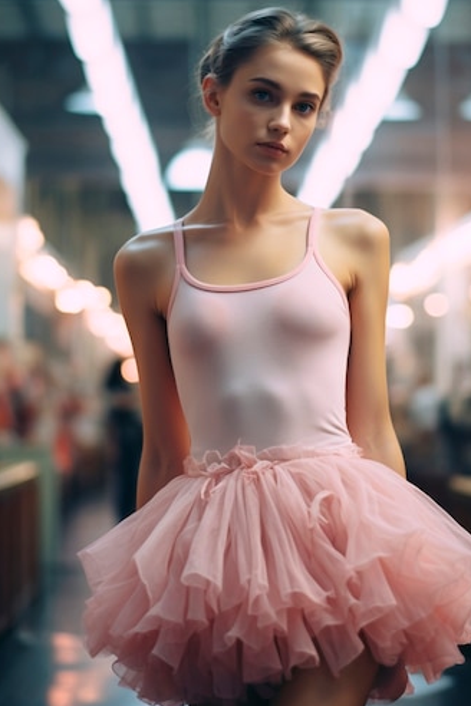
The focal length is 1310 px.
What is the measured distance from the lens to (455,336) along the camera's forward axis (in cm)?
880

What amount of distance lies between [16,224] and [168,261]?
7541mm

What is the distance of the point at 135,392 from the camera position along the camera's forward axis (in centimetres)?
847

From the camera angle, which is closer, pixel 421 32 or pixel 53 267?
pixel 421 32

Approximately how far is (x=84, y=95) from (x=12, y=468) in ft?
9.04

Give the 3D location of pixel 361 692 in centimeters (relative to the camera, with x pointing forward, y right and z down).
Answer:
(160, 15, 41)

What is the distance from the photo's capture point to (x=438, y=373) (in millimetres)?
8594

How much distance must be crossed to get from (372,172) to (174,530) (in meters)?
6.87

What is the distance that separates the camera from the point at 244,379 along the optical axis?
1701 mm

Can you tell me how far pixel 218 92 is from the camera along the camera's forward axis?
5.92 feet

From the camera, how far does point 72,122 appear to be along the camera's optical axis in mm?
8532

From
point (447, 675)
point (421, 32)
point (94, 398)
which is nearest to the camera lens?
point (447, 675)

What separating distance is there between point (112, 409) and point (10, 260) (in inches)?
66.6

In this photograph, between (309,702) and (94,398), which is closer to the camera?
(309,702)

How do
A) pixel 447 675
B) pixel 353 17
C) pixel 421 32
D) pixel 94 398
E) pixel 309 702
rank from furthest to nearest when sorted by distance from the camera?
pixel 94 398 > pixel 353 17 > pixel 421 32 > pixel 447 675 > pixel 309 702

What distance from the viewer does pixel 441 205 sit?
880 cm

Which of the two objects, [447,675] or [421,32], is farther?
[421,32]

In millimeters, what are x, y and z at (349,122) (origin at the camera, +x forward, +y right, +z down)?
(8028, 702, -1417)

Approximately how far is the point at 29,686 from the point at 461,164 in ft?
17.1

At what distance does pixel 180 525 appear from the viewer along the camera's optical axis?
1648mm

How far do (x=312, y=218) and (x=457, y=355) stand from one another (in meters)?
7.08

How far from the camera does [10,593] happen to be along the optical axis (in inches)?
256

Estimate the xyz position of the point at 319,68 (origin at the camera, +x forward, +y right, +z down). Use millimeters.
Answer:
(1749, 113, -382)
